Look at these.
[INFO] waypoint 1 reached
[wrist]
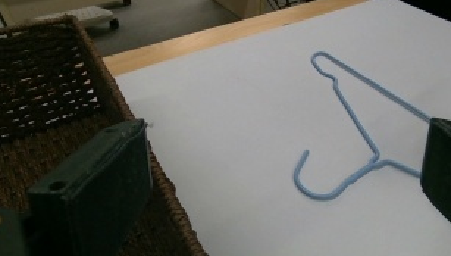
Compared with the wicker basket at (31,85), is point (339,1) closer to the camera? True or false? false
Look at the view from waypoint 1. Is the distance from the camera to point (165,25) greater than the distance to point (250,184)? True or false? true
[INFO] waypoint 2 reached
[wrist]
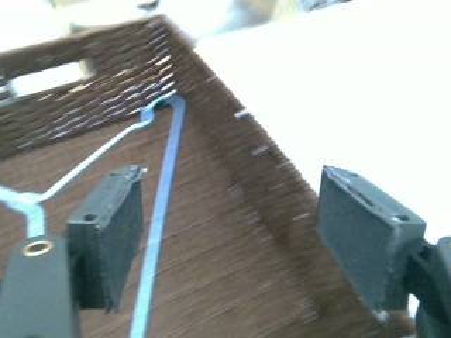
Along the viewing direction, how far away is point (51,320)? approximately 4.5 centimeters
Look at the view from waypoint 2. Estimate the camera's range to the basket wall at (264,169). approximately 23.5 centimeters
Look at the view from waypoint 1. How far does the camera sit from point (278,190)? approximately 30.4 centimeters
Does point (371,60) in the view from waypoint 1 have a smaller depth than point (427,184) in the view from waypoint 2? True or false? false
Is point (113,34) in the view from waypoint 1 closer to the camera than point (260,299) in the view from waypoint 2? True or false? false
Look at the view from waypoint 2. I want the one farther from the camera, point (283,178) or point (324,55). point (324,55)
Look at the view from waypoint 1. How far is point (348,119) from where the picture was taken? approximately 37.1 centimeters
